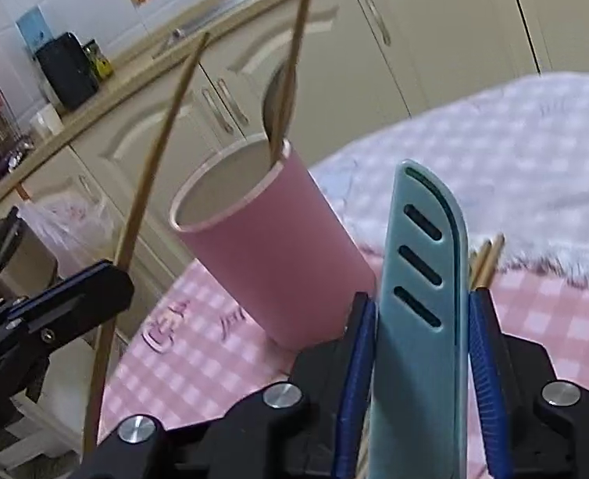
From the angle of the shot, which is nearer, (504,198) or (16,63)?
(504,198)

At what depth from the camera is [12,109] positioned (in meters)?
1.44

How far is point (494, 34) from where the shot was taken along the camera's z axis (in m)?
1.19

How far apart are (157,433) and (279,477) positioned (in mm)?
22

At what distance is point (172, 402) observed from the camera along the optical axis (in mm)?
327

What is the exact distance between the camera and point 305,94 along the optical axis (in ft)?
4.02

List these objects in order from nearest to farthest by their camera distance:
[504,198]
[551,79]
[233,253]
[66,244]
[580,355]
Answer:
[580,355] < [233,253] < [504,198] < [551,79] < [66,244]

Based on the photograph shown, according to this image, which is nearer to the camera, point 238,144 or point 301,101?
point 238,144

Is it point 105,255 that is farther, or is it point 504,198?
point 105,255

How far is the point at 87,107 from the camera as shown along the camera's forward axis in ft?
3.97

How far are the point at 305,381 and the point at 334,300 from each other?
18.4cm

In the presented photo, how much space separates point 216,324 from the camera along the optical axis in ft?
1.20

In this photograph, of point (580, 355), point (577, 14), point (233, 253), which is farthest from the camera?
point (577, 14)

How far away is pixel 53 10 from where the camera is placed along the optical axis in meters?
1.46

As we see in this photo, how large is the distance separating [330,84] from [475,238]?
102.3cm

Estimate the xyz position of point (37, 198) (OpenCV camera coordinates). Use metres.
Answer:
(-0.765, -0.091, 1.269)

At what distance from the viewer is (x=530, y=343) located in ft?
0.30

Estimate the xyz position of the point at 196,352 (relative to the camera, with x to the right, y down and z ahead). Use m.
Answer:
(-0.076, 0.084, 0.353)

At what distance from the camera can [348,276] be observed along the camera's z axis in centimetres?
27.9

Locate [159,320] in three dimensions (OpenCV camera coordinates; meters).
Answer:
(-0.121, 0.072, 0.411)

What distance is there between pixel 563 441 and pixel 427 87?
4.315 feet

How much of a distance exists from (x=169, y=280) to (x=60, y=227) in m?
0.40

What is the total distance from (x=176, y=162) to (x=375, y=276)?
3.508ft
